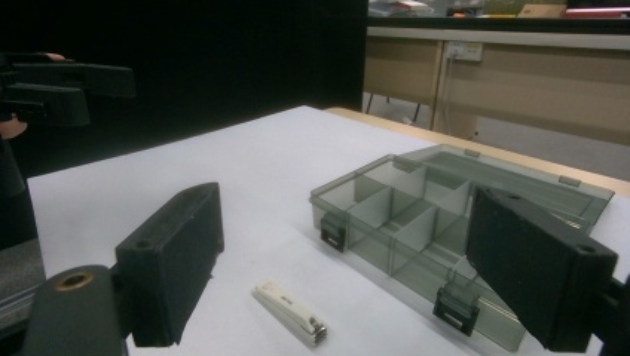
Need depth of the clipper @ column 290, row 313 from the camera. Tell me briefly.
The camera is 22.2 cm from the clipper @ column 290, row 313.
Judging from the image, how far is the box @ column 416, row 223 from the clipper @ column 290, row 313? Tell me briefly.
Straight line: 12.2 cm.
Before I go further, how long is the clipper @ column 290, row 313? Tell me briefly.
It comes to about 6.3 cm.
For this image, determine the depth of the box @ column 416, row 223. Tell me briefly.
I'd estimate 26.3 cm.
